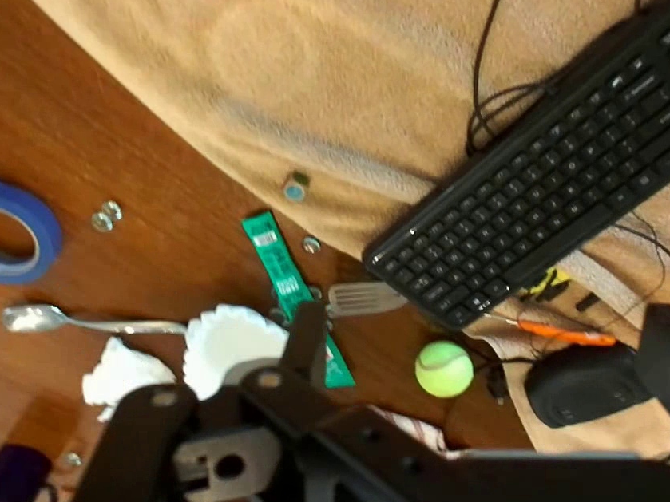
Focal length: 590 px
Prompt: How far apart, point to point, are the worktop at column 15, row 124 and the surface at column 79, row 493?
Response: 0.57 meters

